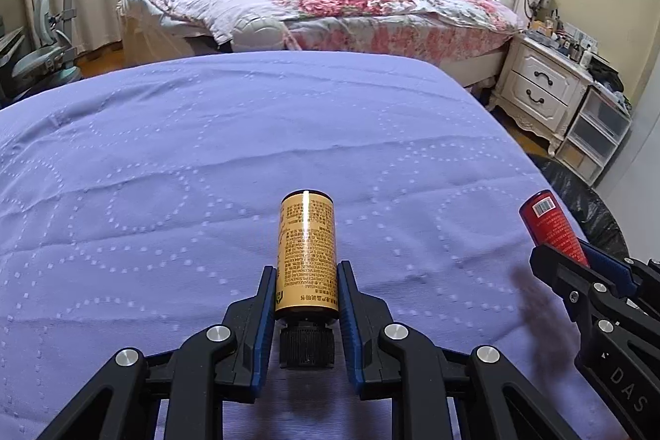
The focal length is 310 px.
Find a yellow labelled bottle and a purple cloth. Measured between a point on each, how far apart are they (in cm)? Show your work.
Yellow labelled bottle: pixel (306, 299), depth: about 9.7 cm
Purple cloth: pixel (104, 214), depth: about 16.5 cm
Offset in the image plane: about 13.1 cm
Depth offset = 16.5 - 9.7 = 6.8 cm
Straight-line distance = sqrt(offset in the image plane^2 + depth offset^2) = sqrt(13.1^2 + 6.8^2) = 14.8 cm
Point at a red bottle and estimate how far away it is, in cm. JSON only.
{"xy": [543, 216], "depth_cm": 12.1}
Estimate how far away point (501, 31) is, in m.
1.076
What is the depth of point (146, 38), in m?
1.155
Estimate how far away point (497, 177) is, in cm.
20.9
